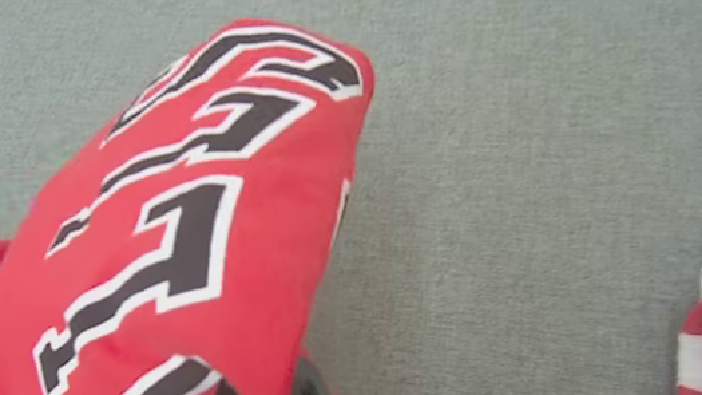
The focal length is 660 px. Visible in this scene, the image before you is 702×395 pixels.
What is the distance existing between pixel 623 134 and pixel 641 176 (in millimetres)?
18

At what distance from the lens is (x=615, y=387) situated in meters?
0.21

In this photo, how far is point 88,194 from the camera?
128 mm

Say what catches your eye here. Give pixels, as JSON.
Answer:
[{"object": "jersey", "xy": [146, 281]}]

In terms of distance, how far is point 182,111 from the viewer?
13.4cm

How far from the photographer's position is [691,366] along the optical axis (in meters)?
0.20

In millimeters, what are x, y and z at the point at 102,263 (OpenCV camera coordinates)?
(-43, 11, 111)

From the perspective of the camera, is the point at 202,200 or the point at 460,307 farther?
the point at 460,307

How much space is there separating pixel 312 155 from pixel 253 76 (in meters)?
0.03

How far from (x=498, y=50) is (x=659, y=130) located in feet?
0.23

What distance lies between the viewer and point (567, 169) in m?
0.25

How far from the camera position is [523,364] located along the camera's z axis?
220 mm

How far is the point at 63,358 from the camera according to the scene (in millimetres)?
111

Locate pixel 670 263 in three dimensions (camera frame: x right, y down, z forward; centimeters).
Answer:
(10.7, 2.3, 23.0)

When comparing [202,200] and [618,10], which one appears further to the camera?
[618,10]

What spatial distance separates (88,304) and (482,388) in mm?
148

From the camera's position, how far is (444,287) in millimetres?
237

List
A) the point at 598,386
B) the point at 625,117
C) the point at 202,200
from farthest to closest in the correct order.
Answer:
the point at 625,117, the point at 598,386, the point at 202,200
